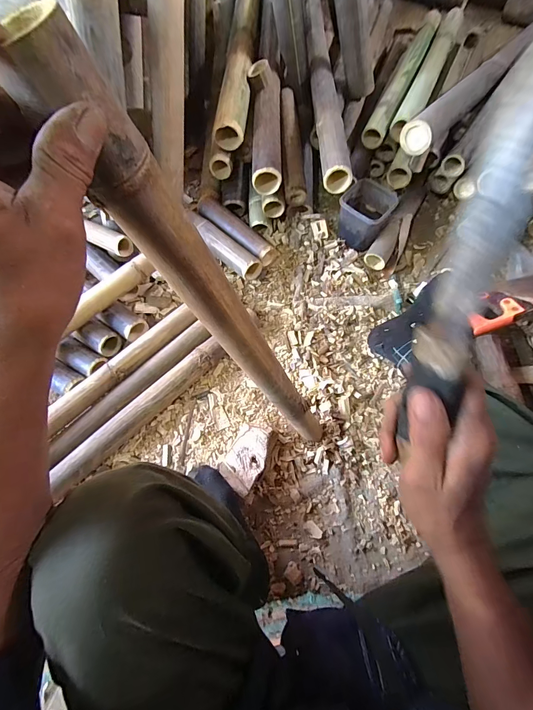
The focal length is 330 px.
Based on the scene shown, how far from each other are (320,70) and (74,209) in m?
1.049

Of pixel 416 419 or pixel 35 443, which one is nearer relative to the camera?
pixel 35 443

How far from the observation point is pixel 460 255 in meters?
0.210

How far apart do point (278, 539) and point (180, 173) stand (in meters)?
0.850

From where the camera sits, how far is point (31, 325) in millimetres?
163

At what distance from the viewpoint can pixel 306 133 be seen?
94.4 centimetres

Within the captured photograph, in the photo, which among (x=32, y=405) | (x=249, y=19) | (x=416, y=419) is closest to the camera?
(x=32, y=405)

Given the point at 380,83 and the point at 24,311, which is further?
the point at 380,83

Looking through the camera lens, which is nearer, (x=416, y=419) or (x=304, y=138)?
(x=416, y=419)

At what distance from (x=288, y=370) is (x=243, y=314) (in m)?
0.413

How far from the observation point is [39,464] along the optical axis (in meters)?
0.206

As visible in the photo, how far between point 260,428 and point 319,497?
6.78 inches

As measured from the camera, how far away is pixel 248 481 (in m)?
0.617

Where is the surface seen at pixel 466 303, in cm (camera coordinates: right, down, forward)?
(12.9, -3.3, 21.5)

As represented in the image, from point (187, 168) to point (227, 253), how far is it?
43.4 centimetres

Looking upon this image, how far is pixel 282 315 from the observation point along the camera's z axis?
31.09 inches

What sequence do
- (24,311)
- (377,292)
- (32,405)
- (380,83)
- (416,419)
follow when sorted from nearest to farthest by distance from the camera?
(24,311) < (32,405) < (416,419) < (377,292) < (380,83)

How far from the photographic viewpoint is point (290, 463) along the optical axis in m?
0.655

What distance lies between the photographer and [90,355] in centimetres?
71.8

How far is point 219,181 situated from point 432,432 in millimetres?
881

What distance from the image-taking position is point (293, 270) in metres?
0.852

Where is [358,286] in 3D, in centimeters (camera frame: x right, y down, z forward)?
(22.5, -16.8, 81.2)

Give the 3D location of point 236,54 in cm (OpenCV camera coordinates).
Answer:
(-8.0, -80.5, 89.3)
